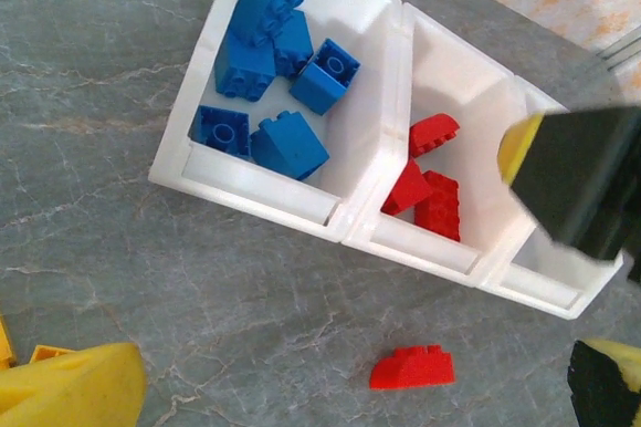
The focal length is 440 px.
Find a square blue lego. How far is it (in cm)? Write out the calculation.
Pixel: (285, 146)
Opposite edges: (265, 120), (306, 177)
Apparent size = √((306 − 265)² + (177 − 120)²) = 70 px
Actual size ≈ 4.5 cm
Depth = focal length × actual size ÷ apparent size = 440 × 4.5 ÷ 70 = 28.3 cm
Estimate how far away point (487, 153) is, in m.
0.356
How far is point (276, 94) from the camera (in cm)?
32.6
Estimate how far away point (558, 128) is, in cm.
17.7
